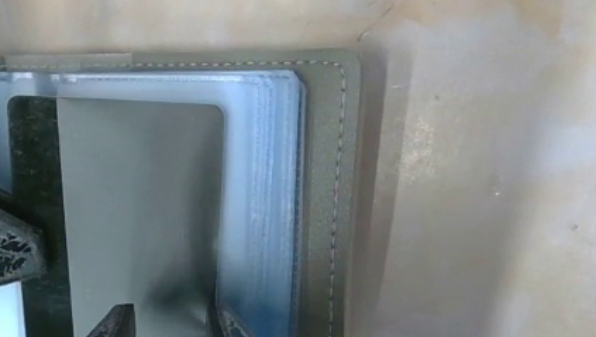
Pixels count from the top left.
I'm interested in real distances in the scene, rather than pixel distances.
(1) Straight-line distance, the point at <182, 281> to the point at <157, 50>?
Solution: 59 mm
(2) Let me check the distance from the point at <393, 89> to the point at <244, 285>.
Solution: Straight line: 54 mm.
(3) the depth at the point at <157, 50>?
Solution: Close to 156 mm.
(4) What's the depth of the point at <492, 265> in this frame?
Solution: Roughly 131 mm.
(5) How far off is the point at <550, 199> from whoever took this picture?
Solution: About 127 mm from the camera.
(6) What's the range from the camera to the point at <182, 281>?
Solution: Maybe 145 mm.
